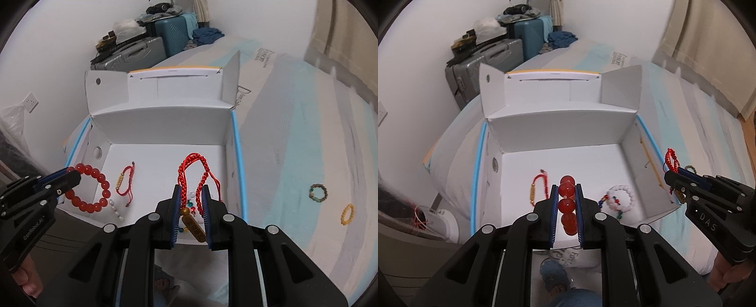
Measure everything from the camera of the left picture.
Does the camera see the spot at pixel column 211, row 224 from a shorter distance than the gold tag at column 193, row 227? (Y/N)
Y
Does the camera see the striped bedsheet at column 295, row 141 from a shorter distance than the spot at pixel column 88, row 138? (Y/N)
N
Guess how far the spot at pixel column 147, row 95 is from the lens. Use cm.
47.8 centimeters
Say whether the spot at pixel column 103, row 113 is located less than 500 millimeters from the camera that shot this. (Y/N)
Y
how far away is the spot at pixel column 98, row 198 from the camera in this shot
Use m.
0.301 meters
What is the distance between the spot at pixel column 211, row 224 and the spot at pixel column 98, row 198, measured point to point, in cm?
34.6 centimeters
